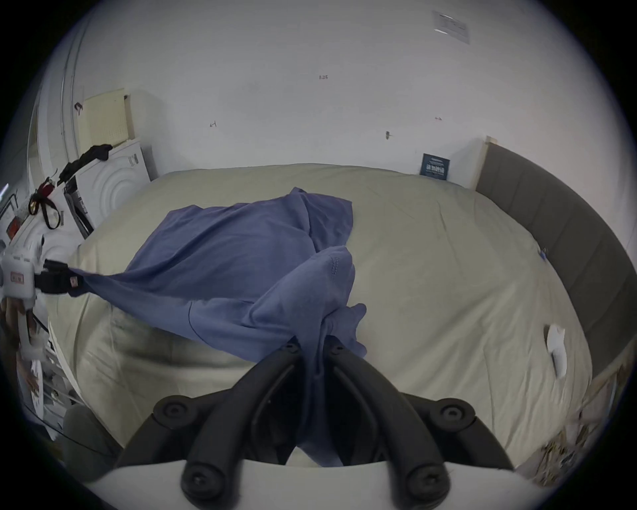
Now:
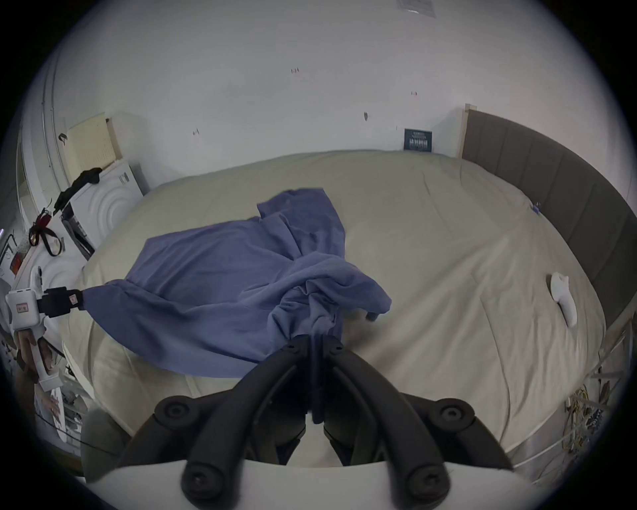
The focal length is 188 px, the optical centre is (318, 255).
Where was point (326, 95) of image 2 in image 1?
[352, 108]
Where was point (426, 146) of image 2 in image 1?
[442, 174]
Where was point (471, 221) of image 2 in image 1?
[482, 261]
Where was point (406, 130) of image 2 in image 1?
[425, 155]
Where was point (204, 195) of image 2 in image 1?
[214, 192]
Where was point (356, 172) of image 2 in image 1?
[373, 193]
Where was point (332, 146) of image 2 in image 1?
[350, 161]
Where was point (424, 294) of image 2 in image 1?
[433, 335]
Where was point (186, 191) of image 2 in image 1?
[195, 184]
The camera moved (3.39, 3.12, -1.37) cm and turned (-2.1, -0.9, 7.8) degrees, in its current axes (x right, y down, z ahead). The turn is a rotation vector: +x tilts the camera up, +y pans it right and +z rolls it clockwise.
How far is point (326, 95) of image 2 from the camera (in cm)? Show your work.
Same point in image 1: (352, 108)
Lens distortion: too large to triangulate
Depth by eye ≈ 72.1 cm
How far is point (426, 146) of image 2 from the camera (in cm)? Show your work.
Same point in image 1: (442, 174)
Lens distortion: too large to triangulate
Depth by eye ≈ 86.0 cm
